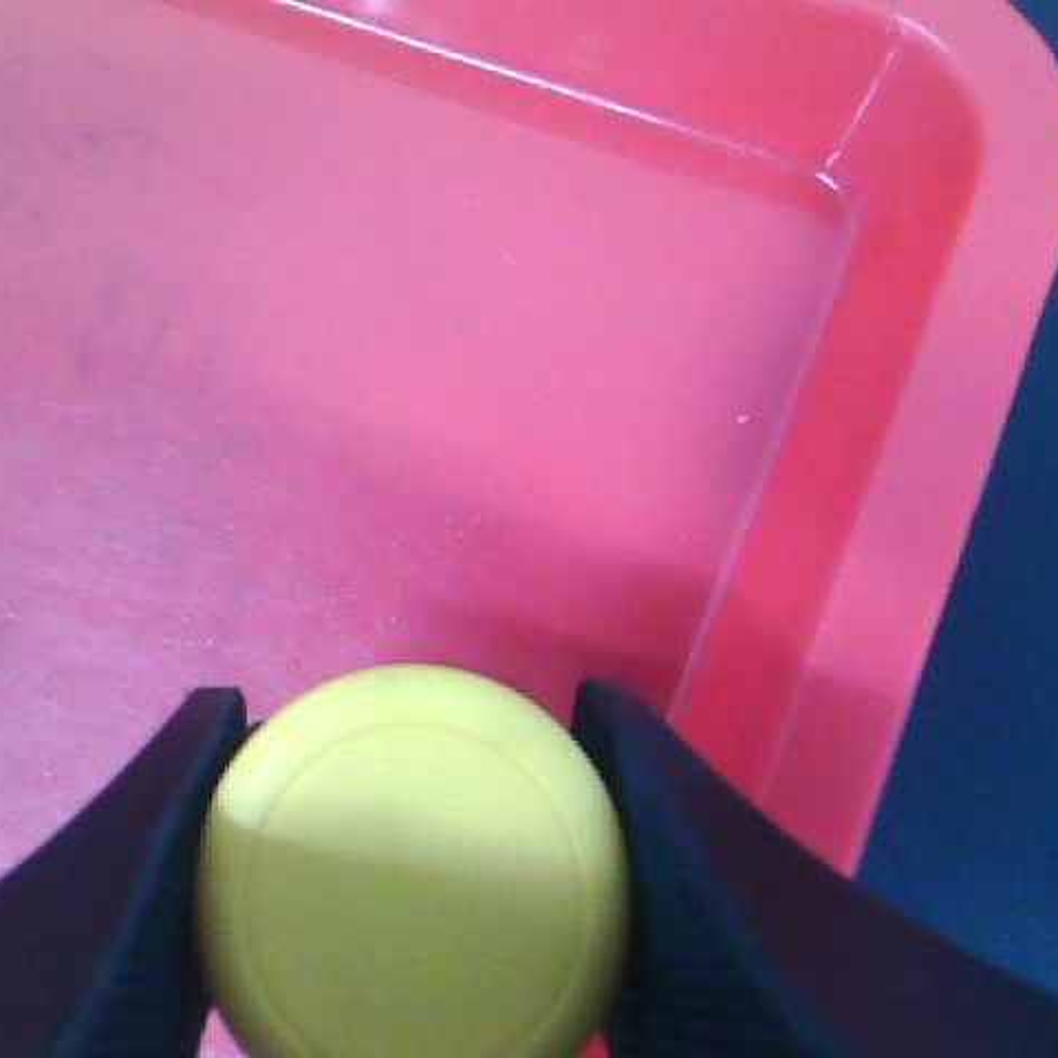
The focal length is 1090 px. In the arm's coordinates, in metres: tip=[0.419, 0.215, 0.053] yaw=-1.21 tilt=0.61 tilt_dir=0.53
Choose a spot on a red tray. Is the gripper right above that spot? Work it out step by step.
Red tray: pixel (265, 347)
Where the gripper would land: (408, 765)
Error right in the image ≈ -0.035 m
Error up in the image ≈ 0.075 m
Image right, in the arm's axes = (cos(yaw), sin(yaw)) = (cos(-1.21), sin(-1.21)) = (0.353, -0.936)
Image up, in the arm's axes = (-sin(yaw), cos(yaw)) = (0.936, 0.353)
Move = error right × image right + error up × image up = -0.035 × (0.353, -0.936) + 0.075 × (0.936, 0.353) = (0.058, 0.059) m
Target = tip + move = (0.419, 0.215) + (0.058, 0.059) = (0.477, 0.274) m
Distance to move = √(0.058² + 0.059²) = 0.083 m
Lined up (within 0.02 m)? 0.083 ≥ 0.02, so no
